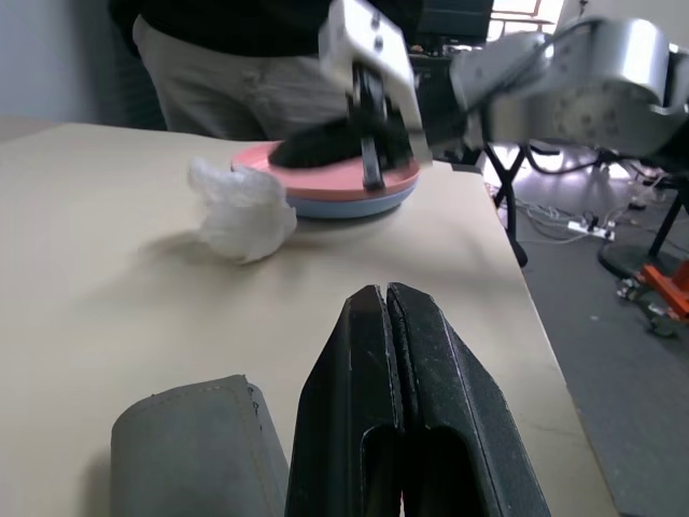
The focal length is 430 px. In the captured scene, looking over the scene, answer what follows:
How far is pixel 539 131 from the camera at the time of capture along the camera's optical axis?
25.5 centimetres

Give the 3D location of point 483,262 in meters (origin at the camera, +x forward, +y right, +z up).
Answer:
(0.345, 0.112, -0.001)

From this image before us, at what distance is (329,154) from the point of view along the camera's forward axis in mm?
284

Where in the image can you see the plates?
[355,185]

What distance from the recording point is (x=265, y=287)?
29.4 cm

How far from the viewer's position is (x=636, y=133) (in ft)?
0.78

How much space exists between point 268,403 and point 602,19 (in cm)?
27.0

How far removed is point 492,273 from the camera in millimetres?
331

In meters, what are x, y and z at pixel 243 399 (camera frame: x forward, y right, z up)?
(0.170, -0.040, -0.055)

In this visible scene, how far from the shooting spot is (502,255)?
356 millimetres

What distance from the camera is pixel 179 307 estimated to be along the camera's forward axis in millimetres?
268

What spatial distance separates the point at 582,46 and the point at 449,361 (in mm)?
243

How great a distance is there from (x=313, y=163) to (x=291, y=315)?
0.10 metres

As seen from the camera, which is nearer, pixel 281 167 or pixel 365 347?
pixel 365 347

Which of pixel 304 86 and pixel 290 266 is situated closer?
pixel 290 266

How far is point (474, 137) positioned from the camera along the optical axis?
0.27 metres

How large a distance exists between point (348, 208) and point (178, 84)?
1.882 ft

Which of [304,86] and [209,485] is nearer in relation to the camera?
[209,485]
